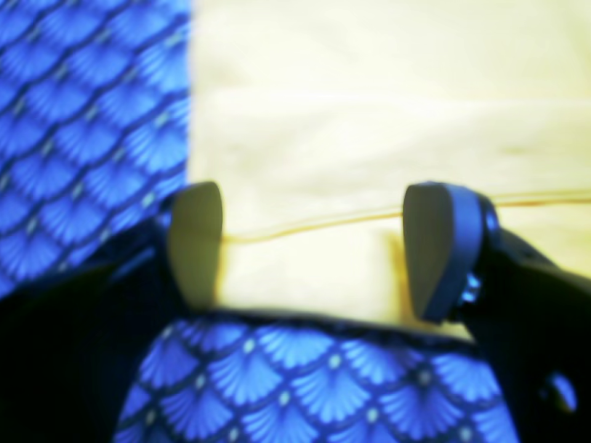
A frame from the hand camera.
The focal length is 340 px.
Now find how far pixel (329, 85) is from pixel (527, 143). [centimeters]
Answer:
About 9.0 cm.
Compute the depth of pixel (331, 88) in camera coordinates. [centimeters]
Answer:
Pixel (331, 88) sits about 15.1 cm away.
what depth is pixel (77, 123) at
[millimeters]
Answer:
Close to 170 mm.
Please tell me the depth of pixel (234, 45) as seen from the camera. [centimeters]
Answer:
It's 15.9 cm away.
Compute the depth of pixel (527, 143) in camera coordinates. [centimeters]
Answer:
Close to 13.7 cm.
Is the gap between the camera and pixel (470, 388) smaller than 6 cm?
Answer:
no
